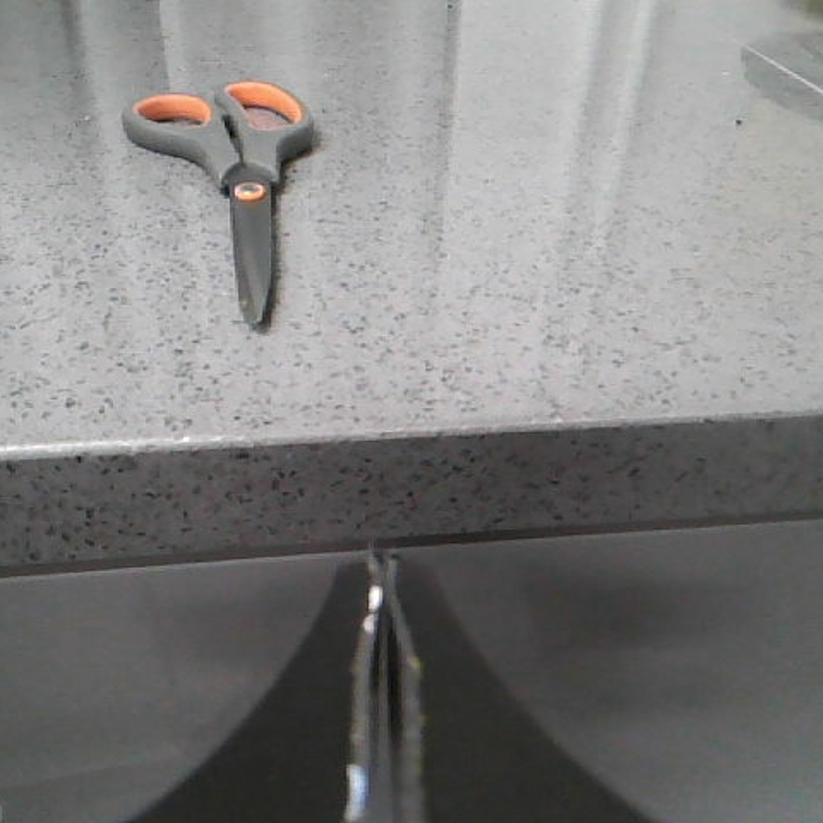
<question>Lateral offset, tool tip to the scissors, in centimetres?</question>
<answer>The horizontal offset in the image from the tool tip to the scissors is 5.4 cm left.</answer>
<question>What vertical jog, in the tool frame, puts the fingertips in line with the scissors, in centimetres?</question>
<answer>The gripper's vertical error to the scissors, expressed in its own frame, is 5.3 cm up.</answer>
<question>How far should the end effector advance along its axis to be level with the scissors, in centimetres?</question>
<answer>Looking down the gripper's axis, the fingertips are behind the scissors by 27.7 cm.</answer>
